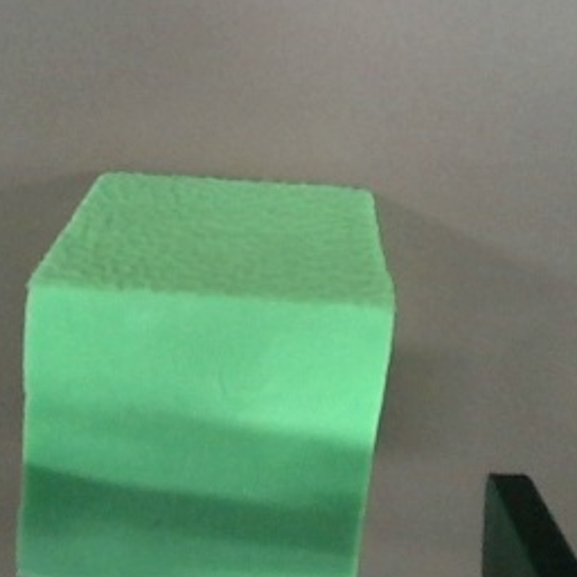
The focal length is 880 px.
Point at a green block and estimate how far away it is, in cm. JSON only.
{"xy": [203, 393], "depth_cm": 13.4}
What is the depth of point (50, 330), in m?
0.131
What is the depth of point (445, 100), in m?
0.181
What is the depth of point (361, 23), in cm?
17.6
